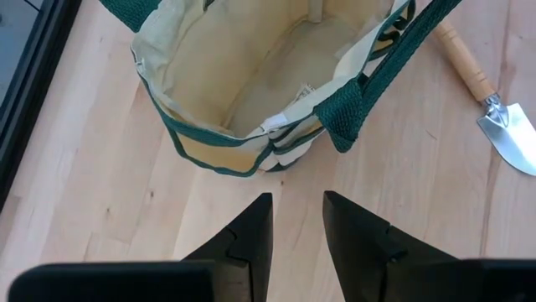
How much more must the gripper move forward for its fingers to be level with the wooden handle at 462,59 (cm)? ~17.9 centimetres
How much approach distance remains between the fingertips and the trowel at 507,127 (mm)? ~153 millimetres
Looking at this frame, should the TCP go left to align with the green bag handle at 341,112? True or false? false
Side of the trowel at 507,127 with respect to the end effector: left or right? right
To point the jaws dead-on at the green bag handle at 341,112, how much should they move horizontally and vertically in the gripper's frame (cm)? right 2.4 centimetres, up 2.9 centimetres
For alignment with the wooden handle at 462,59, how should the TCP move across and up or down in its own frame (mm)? right 175 millimetres, up 53 millimetres
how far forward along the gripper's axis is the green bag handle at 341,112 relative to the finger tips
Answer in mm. ~34 millimetres
